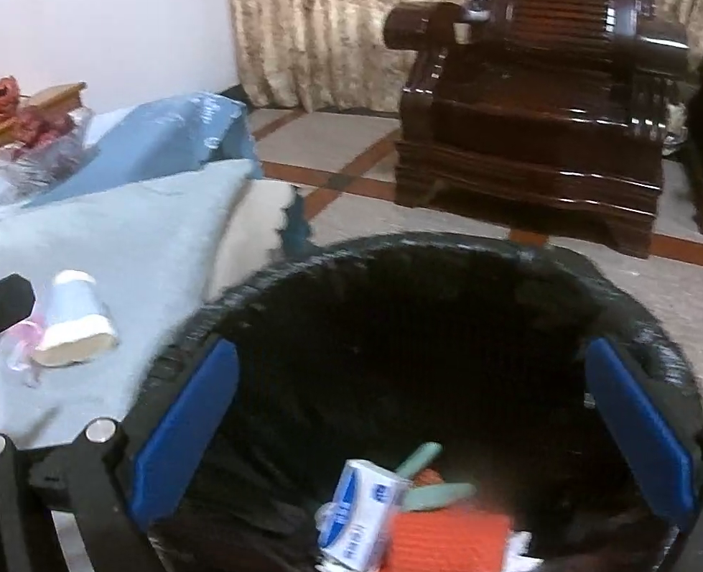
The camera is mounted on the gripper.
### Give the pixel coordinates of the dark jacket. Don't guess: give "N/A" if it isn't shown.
N/A

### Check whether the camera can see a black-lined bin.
Yes

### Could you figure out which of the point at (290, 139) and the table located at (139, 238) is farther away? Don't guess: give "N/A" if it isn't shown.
The point at (290, 139)

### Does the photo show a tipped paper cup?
Yes

